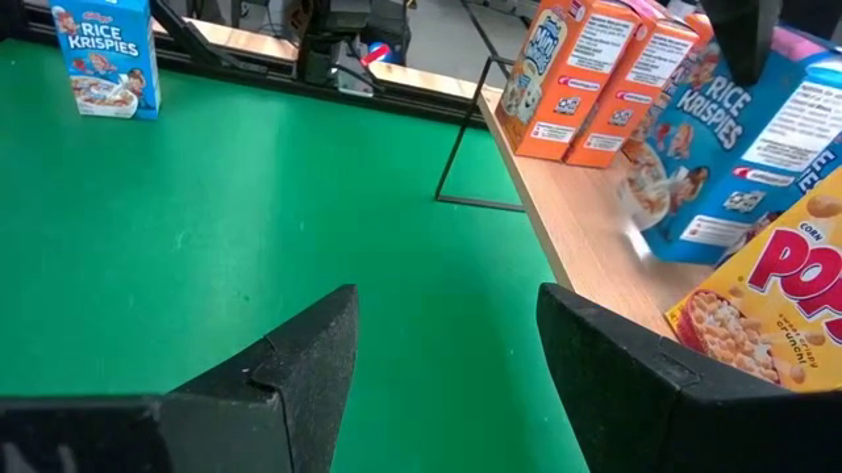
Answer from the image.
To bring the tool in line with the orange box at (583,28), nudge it right.
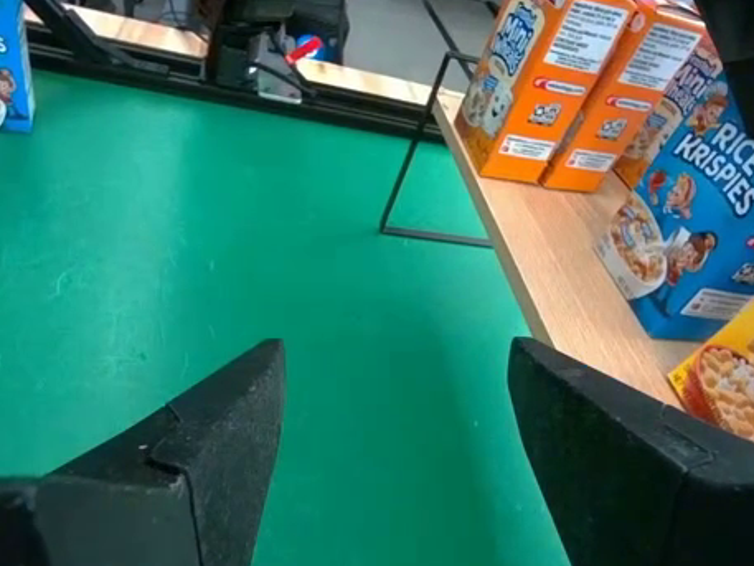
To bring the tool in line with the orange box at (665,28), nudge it right.
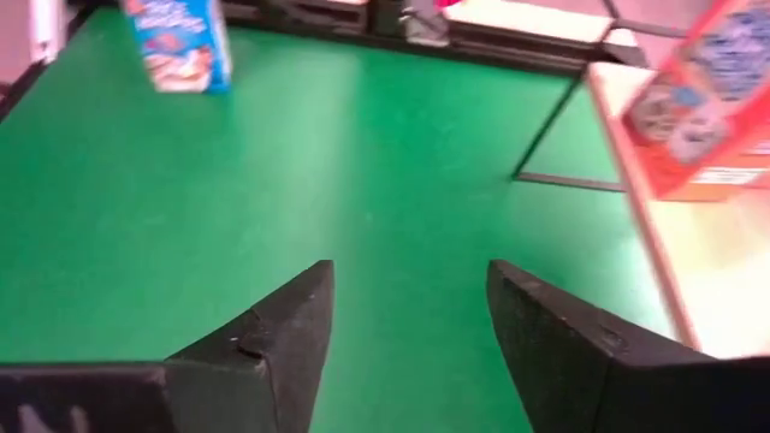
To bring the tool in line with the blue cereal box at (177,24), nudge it left.
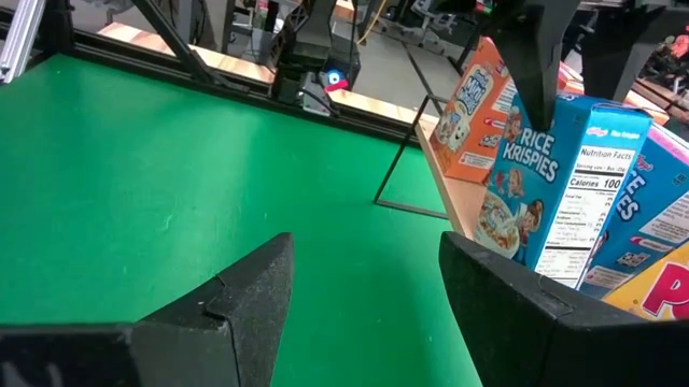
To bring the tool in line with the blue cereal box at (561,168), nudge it right.
